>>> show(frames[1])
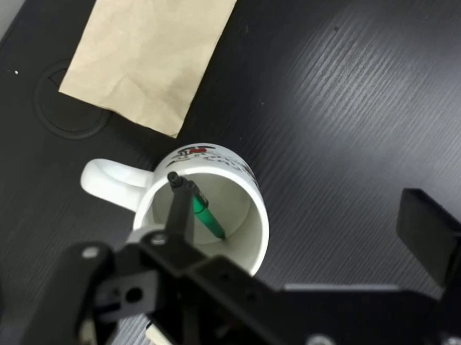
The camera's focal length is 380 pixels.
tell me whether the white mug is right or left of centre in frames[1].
left
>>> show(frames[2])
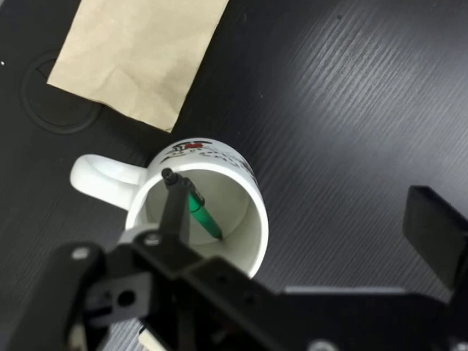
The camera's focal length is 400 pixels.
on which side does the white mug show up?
left
